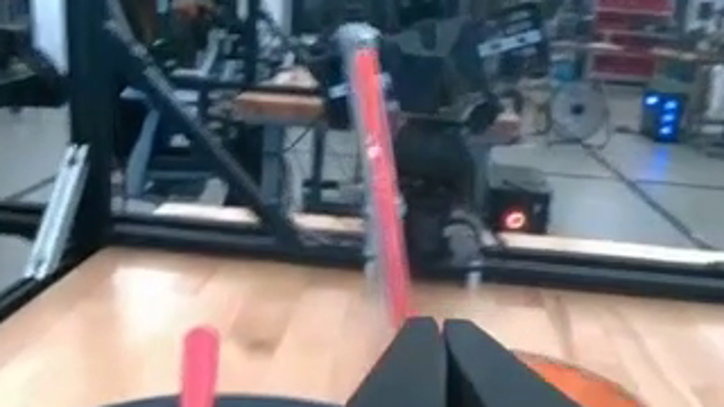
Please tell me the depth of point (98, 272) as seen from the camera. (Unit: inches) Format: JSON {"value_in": 29.8}
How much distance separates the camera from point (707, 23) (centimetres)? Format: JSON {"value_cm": 481.3}
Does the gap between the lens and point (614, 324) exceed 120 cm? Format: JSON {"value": false}
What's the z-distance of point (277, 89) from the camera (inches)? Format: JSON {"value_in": 95.8}
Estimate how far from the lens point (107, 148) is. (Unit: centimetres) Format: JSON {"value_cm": 82.7}
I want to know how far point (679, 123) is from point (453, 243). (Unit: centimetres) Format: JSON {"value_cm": 468.3}
